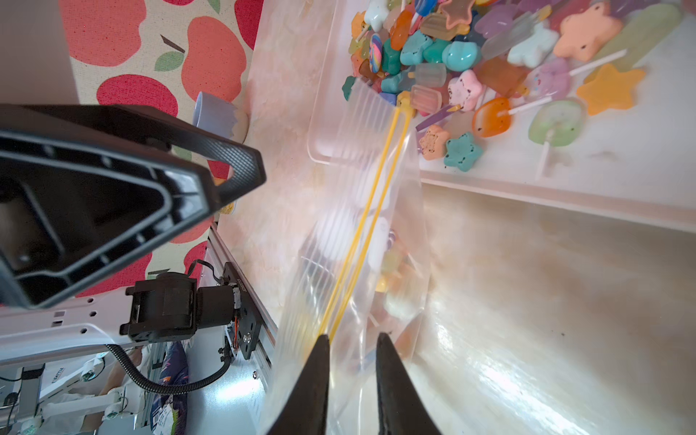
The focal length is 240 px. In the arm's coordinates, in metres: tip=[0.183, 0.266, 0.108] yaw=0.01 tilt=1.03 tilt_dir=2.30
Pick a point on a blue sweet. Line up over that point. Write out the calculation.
Blue sweet: at (462, 154)
Spot straight below the gripper: (461, 320)
Error right in the picture ≈ 0.018 m
Error up in the picture ≈ 0.097 m
Picture right, in the arm's axes = (cos(yaw), sin(yaw)) = (cos(0.01), sin(0.01)) = (1.000, 0.010)
Picture up, in the arm's axes = (-sin(yaw), cos(yaw)) = (-0.010, 1.000)
Move = error right × picture right + error up × picture up = 0.018 × (1.000, 0.010) + 0.097 × (-0.010, 1.000) = (0.017, 0.097) m
Target = tip + move = (0.183, 0.266) + (0.017, 0.097) = (0.200, 0.363) m
Distance to move = √(0.017² + 0.097²) = 0.098 m
Already lined up (within 0.02 m)? 0.098 ≥ 0.02, so no
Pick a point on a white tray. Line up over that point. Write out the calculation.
White tray: at (624, 173)
Spot straight below the gripper: (461, 320)
Error right in the picture ≈ 0.084 m
Error up in the picture ≈ 0.070 m
Picture right, in the arm's axes = (cos(yaw), sin(yaw)) = (cos(0.01), sin(0.01)) = (1.000, 0.010)
Picture up, in the arm's axes = (-sin(yaw), cos(yaw)) = (-0.010, 1.000)
Move = error right × picture right + error up × picture up = 0.084 × (1.000, 0.010) + 0.070 × (-0.010, 1.000) = (0.083, 0.071) m
Target = tip + move = (0.183, 0.266) + (0.083, 0.071) = (0.266, 0.337) m
Distance to move = √(0.083² + 0.071²) = 0.109 m
Already lined up (within 0.02 m)? 0.109 ≥ 0.02, so no
